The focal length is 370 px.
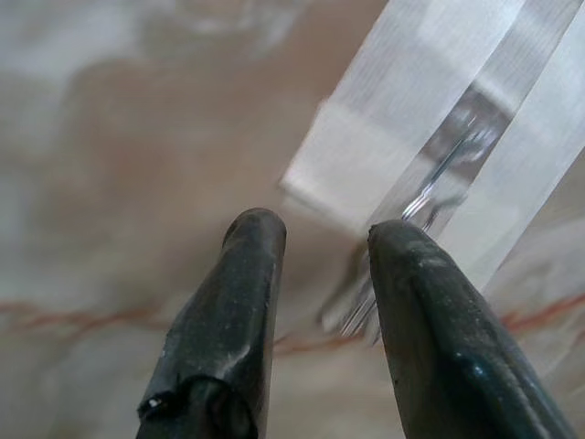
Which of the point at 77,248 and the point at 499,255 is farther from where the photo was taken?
the point at 499,255

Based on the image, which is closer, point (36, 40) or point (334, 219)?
point (36, 40)

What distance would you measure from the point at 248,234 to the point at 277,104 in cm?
3.6

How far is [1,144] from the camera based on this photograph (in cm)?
9.1

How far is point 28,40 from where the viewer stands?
0.082 m

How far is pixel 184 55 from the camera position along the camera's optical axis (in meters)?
0.090

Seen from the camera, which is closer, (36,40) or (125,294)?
(36,40)

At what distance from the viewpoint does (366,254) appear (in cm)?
12.6

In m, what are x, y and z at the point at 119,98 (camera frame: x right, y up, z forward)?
(-0.043, 0.029, 0.091)

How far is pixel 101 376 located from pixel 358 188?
108 mm

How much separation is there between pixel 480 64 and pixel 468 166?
31mm

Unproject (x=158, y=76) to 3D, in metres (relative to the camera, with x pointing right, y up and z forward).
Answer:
(-0.033, 0.034, 0.091)

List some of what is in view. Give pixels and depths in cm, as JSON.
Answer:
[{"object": "hook", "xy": [456, 151], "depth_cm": 11.6}]

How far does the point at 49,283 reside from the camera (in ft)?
0.356

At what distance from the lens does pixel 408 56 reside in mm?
102

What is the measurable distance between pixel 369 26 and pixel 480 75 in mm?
38

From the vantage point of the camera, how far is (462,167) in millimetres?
119

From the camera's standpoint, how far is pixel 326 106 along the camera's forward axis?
0.103m
